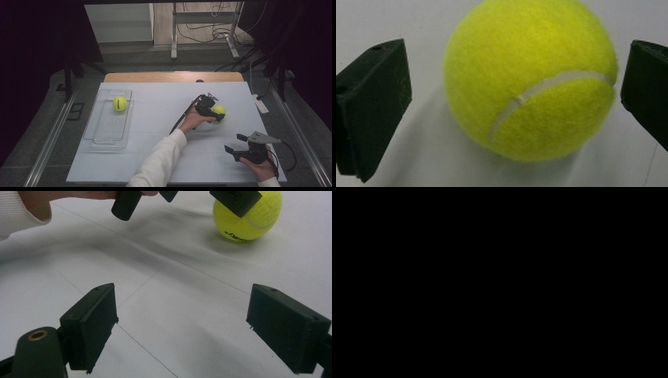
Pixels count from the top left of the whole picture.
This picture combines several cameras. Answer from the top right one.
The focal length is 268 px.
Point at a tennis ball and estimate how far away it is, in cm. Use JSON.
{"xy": [530, 73], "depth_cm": 7.7}
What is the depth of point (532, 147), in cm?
8.6
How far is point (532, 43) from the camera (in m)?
0.078
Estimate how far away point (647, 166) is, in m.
0.137
